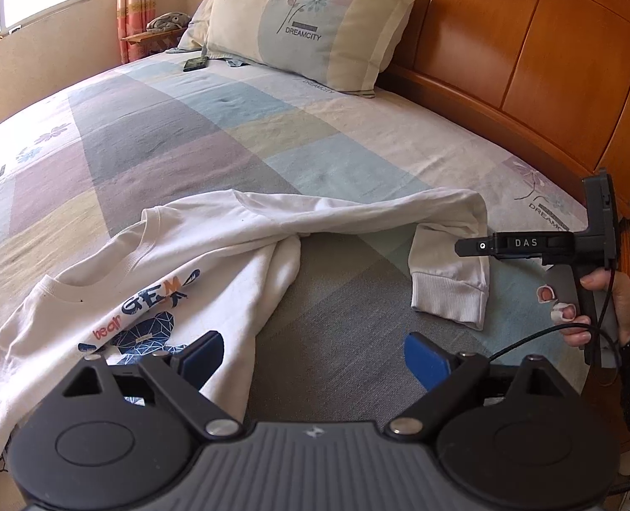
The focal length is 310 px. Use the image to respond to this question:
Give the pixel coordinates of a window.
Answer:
(32, 0)

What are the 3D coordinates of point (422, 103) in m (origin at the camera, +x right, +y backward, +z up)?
(0.273, -0.697, 0.389)

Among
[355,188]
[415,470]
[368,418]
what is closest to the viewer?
[415,470]

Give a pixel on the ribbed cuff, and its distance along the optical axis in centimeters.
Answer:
(450, 295), 30.9 centimeters

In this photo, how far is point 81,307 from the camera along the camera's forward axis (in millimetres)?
259

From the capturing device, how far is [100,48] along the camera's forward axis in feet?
4.538

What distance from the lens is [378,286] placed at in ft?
1.025

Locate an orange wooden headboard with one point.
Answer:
(527,63)

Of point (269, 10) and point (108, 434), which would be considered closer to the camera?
point (108, 434)

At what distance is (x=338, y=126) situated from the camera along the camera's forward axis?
0.542 metres

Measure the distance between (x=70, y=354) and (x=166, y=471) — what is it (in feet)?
0.819

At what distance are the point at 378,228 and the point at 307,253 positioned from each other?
0.278ft

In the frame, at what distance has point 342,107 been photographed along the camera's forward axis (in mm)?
604

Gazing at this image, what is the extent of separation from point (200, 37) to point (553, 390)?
1467 millimetres

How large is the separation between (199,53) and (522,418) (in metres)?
1.403

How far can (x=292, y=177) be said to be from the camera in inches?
16.68

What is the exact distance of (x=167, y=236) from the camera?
314mm

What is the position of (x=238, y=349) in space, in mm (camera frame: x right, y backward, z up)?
(-53, -206, -65)

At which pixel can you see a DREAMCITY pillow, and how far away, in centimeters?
(313, 29), 59.5 centimeters

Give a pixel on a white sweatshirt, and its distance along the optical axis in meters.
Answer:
(158, 272), 0.287 meters

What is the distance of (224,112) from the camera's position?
556 mm

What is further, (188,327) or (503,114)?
(503,114)

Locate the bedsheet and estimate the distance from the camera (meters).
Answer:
(242, 130), 0.503 meters
